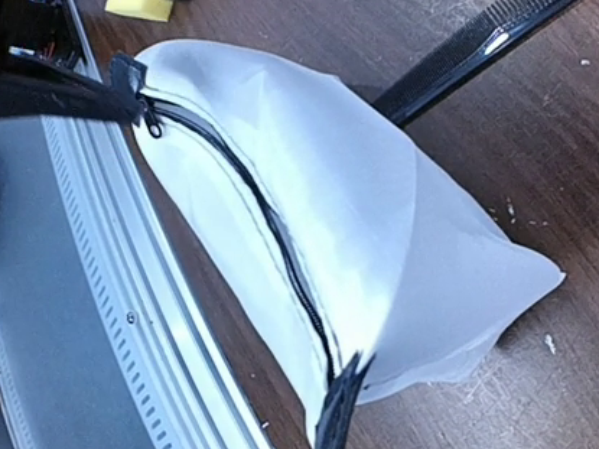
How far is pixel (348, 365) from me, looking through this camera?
Roughly 8.8 cm from the viewpoint.
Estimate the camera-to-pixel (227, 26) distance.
The depth is 33.1 cm.
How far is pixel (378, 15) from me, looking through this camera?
Close to 25.1 cm.
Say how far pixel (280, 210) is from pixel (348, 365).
Roughly 4.3 cm in a straight line.
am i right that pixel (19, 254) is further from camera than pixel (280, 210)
yes
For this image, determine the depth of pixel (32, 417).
The depth is 56.7 cm.
